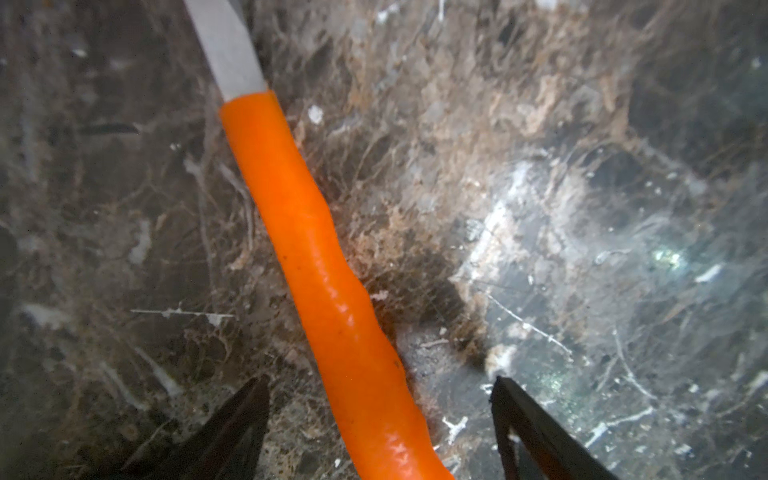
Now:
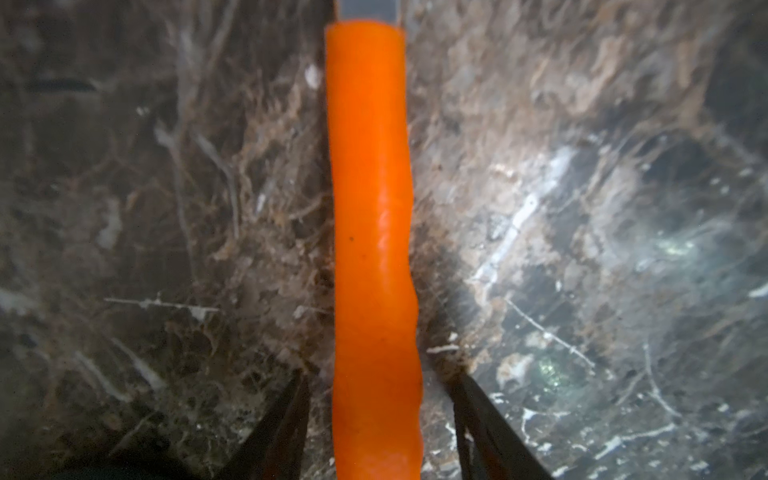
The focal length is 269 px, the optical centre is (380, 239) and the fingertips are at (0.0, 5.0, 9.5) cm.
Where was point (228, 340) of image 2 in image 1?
[240, 344]
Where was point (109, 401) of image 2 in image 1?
[127, 410]
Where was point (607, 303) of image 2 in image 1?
[575, 293]
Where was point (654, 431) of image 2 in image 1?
[635, 415]
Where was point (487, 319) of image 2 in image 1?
[471, 313]
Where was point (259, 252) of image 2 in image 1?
[269, 261]
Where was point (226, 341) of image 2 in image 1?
[239, 345]
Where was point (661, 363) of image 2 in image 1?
[631, 347]
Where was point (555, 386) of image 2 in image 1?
[539, 375]
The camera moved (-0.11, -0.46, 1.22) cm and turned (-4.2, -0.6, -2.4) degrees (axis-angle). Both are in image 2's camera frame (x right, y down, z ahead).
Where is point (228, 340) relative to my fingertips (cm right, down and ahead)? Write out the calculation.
Match in image 1: (240, 344)
Lens distortion: small
Corrected for the turn = (240, 344) rotated by (4.2, 0.6, 2.4) degrees = (243, 316)
Parallax in y = 316 - 340 = -24 px
Pixels from centre = 316 - 239 = 77 px
Depth = (focal length * move down - pixels from centre * move ahead) / parallax = (269 * (-0.46) - 77 * 1.22) / (-24) = (-123.74 - 93.94) / (-24) = -217.68 / (-24) = 9.1 cm
Right of the camera ~ -5.2 cm
Down from the camera ~ 3.2 cm
From the fingertips = (right, down, depth) - fingertips = (-5.2, 3.2, 9.1) - (0.0, 5.0, 9.5) = (-5.2, -1.8, -0.4) cm
Between the fingers? no
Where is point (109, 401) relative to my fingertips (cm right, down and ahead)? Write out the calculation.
Match in image 1: (127, 410)
Lens distortion: small
Corrected for the turn = (127, 410) rotated by (4.2, 0.6, 2.4) degrees = (136, 372)
Parallax in y = 372 - 401 = -29 px
Pixels from centre = 372 - 239 = 133 px
Depth = (focal length * move down - pixels from centre * move ahead) / parallax = (269 * (-0.46) - 133 * 1.22) / (-29) = (-123.74 - 162.26) / (-29) = -286 / (-29) = 9.9 cm
Right of the camera ~ -10.0 cm
Down from the camera ~ 5.6 cm
From the fingertips = (right, down, depth) - fingertips = (-10.0, 5.6, 9.9) - (0.0, 5.0, 9.5) = (-10.0, 0.6, 0.4) cm
Between the fingers? no
